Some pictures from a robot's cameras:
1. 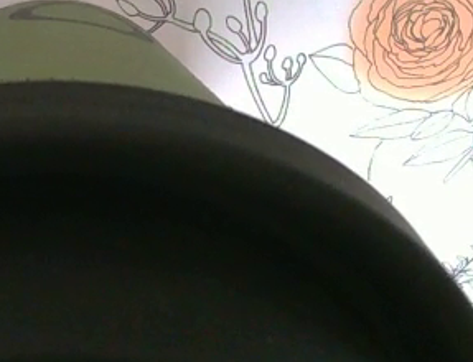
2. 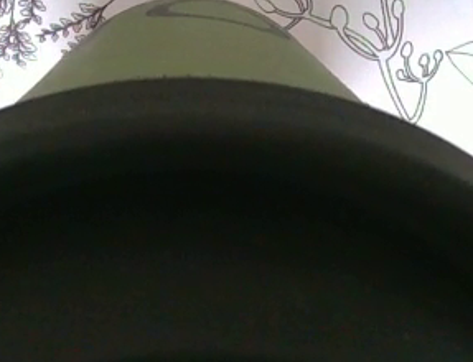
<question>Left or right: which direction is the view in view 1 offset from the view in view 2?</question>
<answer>right</answer>
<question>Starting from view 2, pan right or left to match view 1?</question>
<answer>right</answer>
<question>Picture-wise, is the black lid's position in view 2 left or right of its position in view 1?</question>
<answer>right</answer>
